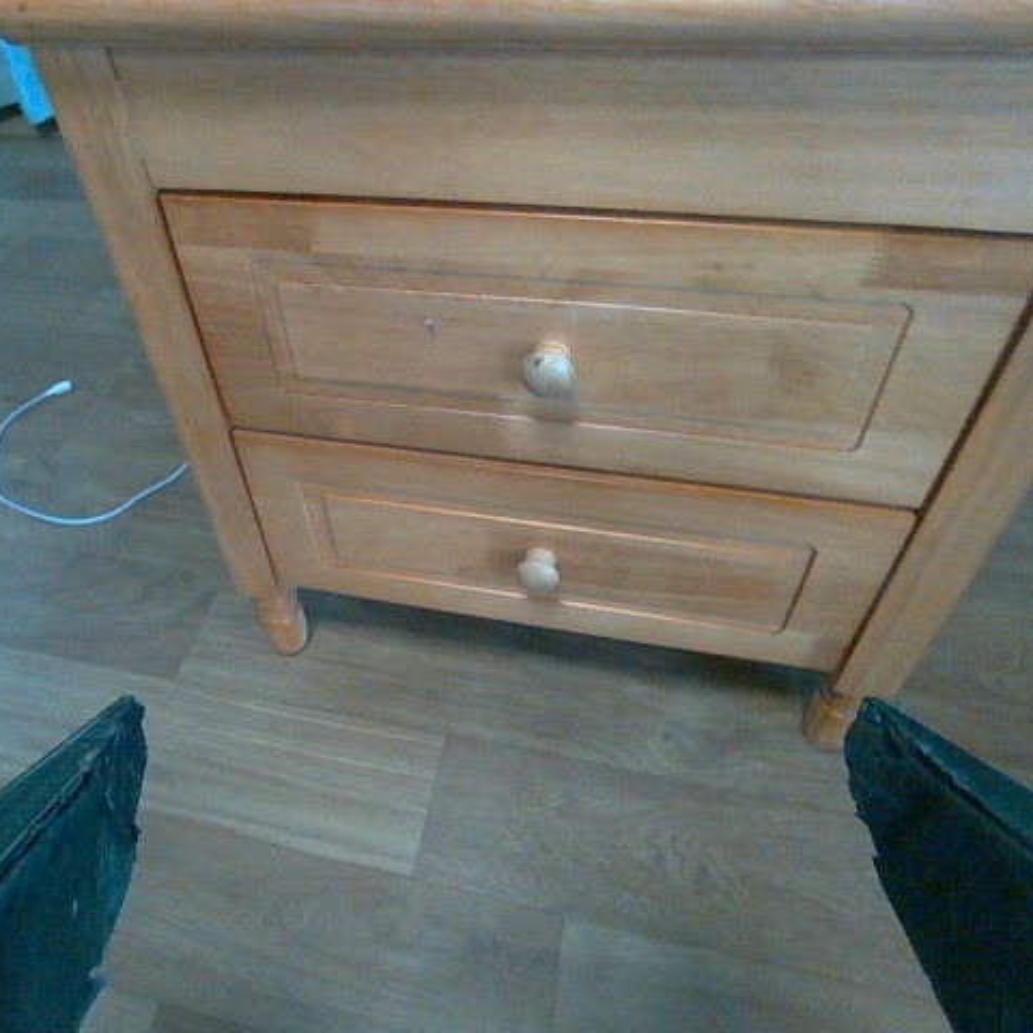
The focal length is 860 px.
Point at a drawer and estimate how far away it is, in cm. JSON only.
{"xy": [653, 560], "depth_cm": 49.9}
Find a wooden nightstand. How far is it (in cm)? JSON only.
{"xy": [661, 323], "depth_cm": 38.2}
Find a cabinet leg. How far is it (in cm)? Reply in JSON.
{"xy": [280, 612], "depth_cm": 66.1}
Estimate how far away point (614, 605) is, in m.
0.542
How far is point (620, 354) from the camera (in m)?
0.400
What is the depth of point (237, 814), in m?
0.623
